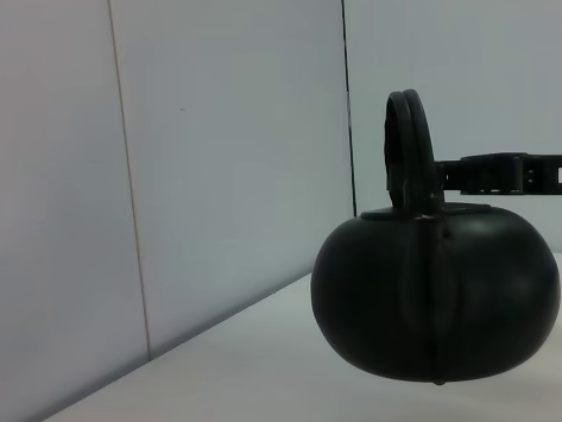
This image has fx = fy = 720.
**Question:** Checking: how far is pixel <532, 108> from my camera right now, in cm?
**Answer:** Roughly 84.2 cm.

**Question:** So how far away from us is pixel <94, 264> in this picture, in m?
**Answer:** Its depth is about 0.583 m.

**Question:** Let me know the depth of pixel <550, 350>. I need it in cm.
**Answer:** Roughly 58.2 cm from the viewpoint.

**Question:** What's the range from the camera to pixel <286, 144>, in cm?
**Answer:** Estimated at 82.5 cm.

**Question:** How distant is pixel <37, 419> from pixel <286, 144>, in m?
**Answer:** Just about 0.411 m.

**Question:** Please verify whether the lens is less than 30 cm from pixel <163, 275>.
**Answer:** No

